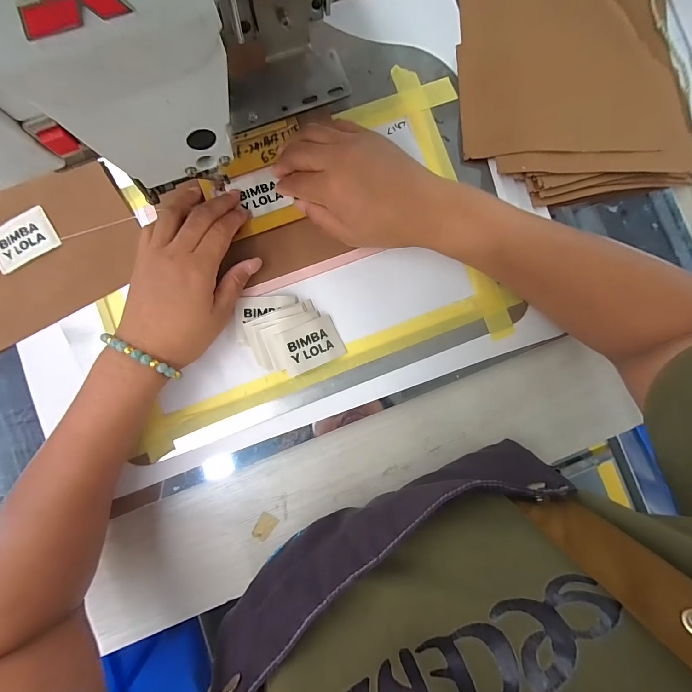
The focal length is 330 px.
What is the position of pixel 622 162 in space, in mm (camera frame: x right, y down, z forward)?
(264, -176, 318)

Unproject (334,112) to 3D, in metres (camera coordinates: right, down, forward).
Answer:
(-0.011, -0.226, 0.323)

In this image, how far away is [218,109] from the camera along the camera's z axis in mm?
192

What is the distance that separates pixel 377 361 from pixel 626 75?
38.3cm

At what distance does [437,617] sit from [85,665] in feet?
0.833

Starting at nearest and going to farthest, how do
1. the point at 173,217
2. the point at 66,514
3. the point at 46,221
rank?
the point at 66,514 → the point at 173,217 → the point at 46,221

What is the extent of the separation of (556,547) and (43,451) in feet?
1.099

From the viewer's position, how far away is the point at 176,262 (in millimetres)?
257

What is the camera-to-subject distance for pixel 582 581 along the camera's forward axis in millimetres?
167

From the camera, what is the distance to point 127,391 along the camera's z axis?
0.243 metres

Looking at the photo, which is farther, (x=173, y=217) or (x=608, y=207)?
(x=608, y=207)

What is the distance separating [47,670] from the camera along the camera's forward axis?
0.689ft

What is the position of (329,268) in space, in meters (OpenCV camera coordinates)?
(-0.016, -0.073, 0.313)

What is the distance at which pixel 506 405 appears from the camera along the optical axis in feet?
1.091

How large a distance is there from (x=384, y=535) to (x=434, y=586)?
0.037 m

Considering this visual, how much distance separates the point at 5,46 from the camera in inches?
4.84

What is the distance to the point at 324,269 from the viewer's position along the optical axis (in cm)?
31.3

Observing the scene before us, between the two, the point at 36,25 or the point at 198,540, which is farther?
the point at 198,540

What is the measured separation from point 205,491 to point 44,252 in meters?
0.265

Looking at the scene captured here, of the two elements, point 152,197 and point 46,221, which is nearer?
point 152,197

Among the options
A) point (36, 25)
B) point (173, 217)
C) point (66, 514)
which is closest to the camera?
point (36, 25)

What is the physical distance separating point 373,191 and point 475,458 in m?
0.222

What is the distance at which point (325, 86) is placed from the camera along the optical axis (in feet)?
1.012
